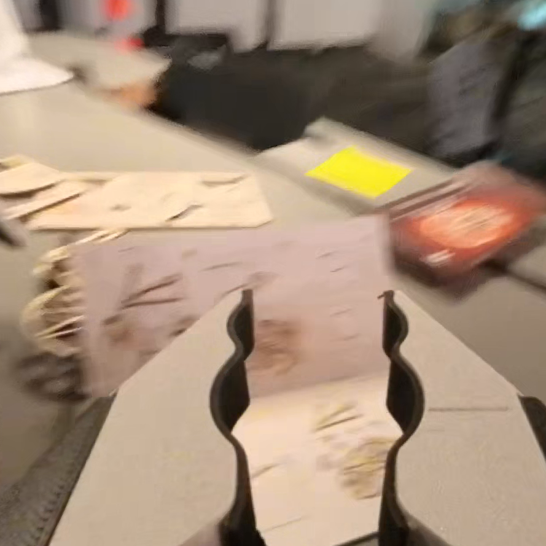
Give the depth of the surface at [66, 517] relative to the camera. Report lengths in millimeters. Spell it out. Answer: Seventy-one millimetres
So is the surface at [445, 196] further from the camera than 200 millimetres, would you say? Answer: Yes
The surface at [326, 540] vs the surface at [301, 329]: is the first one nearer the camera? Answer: Yes
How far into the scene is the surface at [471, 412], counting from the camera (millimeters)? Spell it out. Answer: Eighty-four millimetres
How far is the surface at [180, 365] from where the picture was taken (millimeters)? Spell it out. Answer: One hundred three millimetres
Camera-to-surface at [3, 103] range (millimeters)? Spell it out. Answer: Five hundred seventy-seven millimetres
